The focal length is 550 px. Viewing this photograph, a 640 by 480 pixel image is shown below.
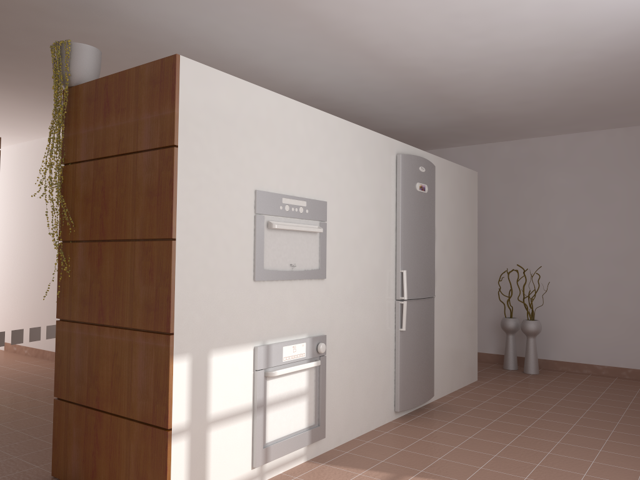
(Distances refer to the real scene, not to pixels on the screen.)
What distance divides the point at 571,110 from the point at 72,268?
14.3 feet

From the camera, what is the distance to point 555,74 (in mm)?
4035

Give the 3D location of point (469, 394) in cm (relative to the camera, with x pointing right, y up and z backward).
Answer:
(127, -131, -470)

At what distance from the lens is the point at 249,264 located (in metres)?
2.73

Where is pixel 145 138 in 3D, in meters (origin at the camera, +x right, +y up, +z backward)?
(-0.78, 0.46, -2.48)

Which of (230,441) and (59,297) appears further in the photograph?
(59,297)

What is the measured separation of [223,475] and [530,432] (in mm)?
2152

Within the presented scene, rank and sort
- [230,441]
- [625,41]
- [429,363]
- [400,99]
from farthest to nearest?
[400,99] → [429,363] → [625,41] → [230,441]

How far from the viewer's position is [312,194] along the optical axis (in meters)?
3.17

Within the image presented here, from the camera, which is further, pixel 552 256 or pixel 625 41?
pixel 552 256

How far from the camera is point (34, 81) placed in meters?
4.34

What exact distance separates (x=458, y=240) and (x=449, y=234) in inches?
8.1

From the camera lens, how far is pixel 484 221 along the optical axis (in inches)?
251

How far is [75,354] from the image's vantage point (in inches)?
108

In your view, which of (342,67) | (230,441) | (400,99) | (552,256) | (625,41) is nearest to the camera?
(230,441)

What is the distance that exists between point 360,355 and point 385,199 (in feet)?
3.59

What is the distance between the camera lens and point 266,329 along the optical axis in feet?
9.30

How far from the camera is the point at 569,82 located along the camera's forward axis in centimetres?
421

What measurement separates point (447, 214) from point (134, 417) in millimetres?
3149

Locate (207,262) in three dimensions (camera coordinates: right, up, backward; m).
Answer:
(-0.51, -0.10, -2.51)

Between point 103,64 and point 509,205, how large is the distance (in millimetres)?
4394

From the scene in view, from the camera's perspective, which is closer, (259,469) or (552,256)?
(259,469)

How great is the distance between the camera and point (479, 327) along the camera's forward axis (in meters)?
6.35
